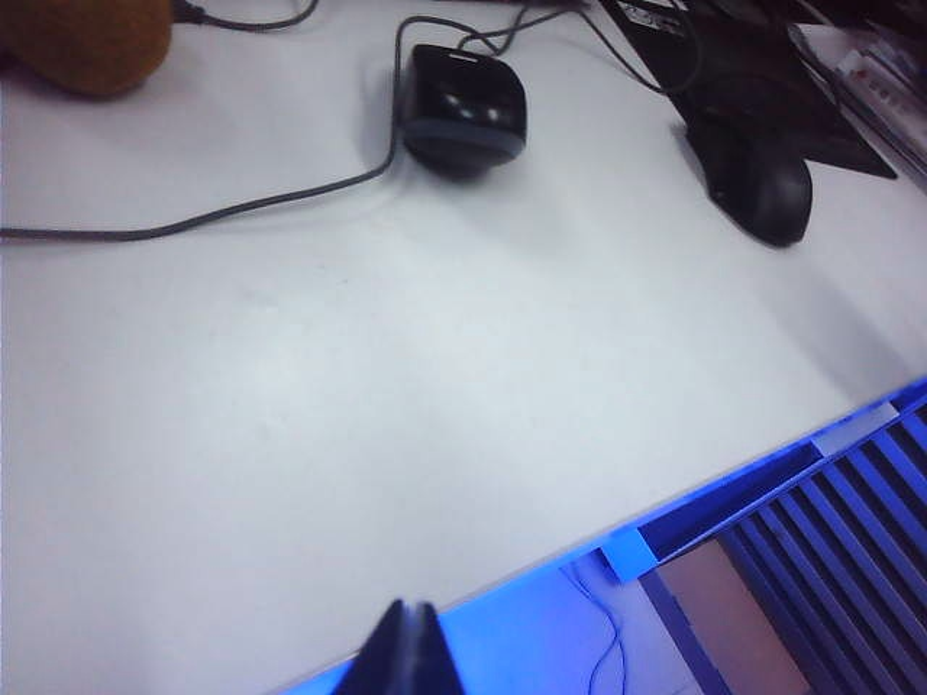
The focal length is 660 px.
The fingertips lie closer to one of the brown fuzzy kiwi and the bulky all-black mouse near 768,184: the brown fuzzy kiwi.
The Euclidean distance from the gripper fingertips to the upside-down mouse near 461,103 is twenty-two centimetres.
